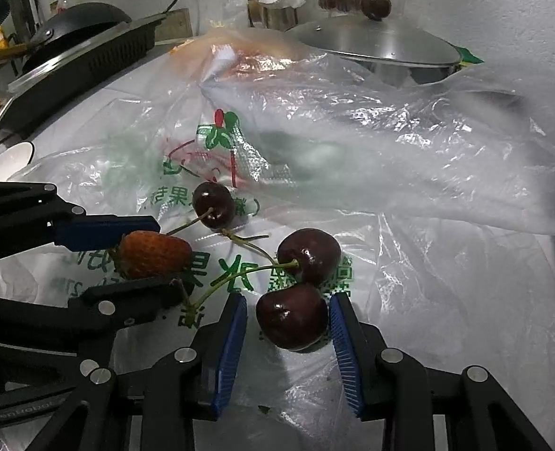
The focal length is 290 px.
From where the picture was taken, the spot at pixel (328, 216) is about 146 mm away.
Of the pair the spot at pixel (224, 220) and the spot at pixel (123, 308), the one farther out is the spot at pixel (224, 220).
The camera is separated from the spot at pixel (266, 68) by 134 mm.
